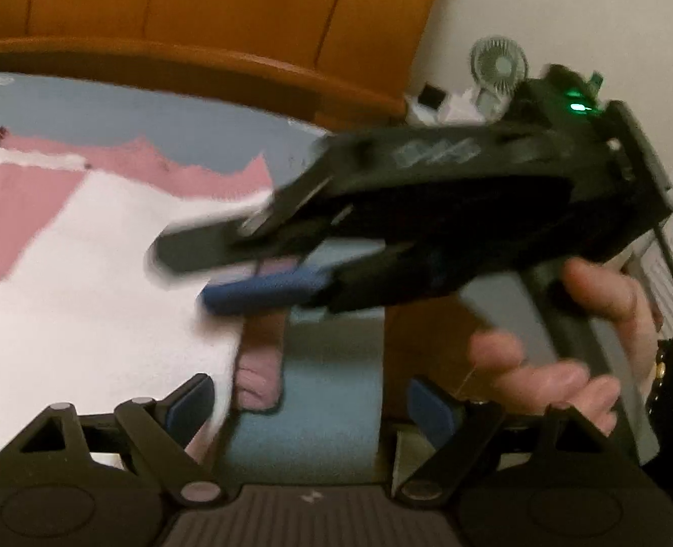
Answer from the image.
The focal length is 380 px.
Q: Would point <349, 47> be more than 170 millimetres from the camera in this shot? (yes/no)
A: yes
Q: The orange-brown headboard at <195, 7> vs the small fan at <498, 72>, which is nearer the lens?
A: the orange-brown headboard
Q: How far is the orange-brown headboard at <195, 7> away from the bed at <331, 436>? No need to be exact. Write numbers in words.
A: five hundred seventeen millimetres
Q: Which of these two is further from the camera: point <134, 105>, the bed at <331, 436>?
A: point <134, 105>
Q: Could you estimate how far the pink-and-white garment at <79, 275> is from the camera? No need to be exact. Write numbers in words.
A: one hundred sixty-nine millimetres
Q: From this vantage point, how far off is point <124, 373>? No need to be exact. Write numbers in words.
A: one hundred forty-three millimetres
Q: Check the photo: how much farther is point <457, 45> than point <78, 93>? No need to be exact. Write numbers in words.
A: one hundred sixty-one millimetres
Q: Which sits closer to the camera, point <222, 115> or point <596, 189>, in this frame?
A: point <596, 189>
